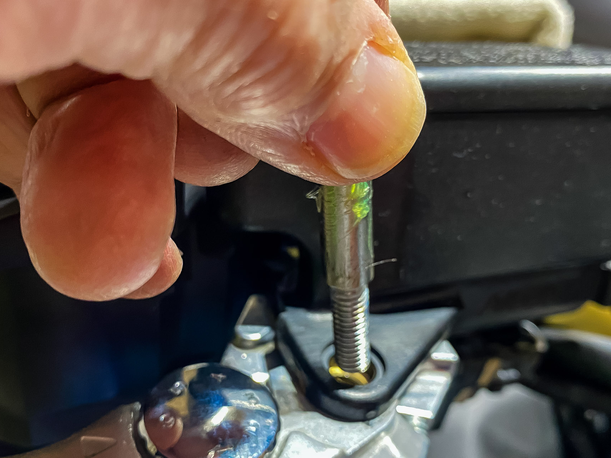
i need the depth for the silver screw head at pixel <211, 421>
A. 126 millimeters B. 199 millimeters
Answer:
A
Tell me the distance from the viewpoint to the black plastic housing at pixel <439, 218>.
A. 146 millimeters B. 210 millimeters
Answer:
A
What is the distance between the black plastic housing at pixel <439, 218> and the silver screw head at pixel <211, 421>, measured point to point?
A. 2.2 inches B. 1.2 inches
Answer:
A
